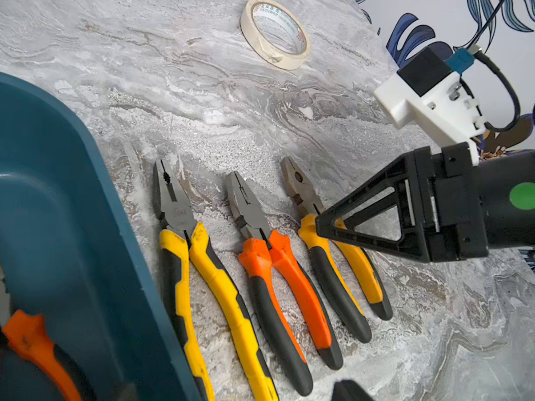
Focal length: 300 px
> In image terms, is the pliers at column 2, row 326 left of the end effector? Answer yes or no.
yes
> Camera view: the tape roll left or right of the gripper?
That's right.
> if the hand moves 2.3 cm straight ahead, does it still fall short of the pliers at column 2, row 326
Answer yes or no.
yes
